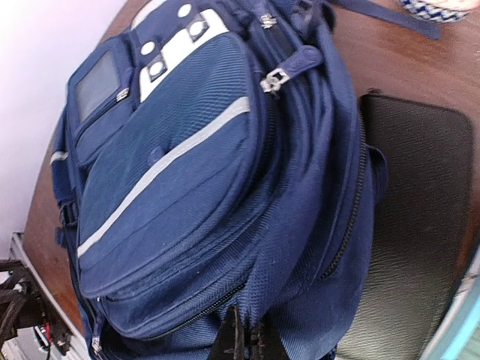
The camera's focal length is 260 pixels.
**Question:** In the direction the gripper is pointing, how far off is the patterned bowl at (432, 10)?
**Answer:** The patterned bowl: 155 millimetres.

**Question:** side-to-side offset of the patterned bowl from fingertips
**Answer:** About 184 millimetres to the right.

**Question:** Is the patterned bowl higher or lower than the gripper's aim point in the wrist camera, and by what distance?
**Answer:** About 173 millimetres up.

